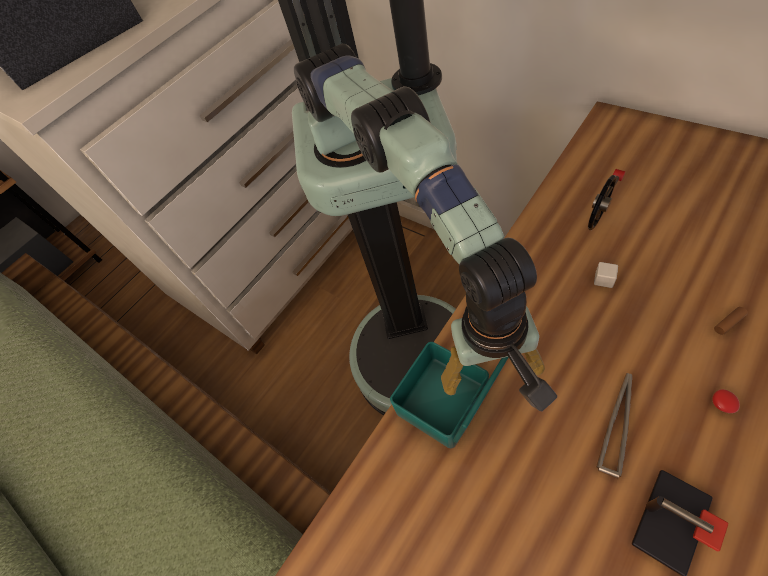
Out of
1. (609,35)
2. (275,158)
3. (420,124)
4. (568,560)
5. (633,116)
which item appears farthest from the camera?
(275,158)

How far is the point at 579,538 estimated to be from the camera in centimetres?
66.2

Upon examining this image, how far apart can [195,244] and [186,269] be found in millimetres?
93

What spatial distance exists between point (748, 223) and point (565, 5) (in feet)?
2.017

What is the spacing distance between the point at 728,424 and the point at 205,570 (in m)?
0.942

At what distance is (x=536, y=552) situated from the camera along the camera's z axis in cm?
66.2

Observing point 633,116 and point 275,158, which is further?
point 275,158

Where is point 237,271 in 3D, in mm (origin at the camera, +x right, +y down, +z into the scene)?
(-481, -54, 1498)

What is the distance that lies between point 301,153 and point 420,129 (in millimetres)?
364

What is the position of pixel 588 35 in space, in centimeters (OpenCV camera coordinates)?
(47.4, -58.5, 105.7)

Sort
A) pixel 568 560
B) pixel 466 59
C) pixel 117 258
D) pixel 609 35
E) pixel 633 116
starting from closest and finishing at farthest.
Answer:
pixel 568 560 → pixel 609 35 → pixel 633 116 → pixel 466 59 → pixel 117 258

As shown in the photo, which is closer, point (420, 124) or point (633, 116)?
point (420, 124)

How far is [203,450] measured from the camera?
117.2 cm

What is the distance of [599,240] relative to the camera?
3.066 feet

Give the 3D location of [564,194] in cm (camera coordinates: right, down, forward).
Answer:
(40.3, -20.9, 101.7)

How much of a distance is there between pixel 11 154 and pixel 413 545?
255.5 cm

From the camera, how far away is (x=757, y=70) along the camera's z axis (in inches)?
36.18

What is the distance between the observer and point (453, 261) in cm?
190.9

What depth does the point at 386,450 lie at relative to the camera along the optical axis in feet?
2.558

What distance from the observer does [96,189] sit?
1057mm

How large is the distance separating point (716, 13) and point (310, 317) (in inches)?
60.04

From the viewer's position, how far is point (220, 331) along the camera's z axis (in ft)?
5.980

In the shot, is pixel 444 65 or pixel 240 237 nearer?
pixel 444 65
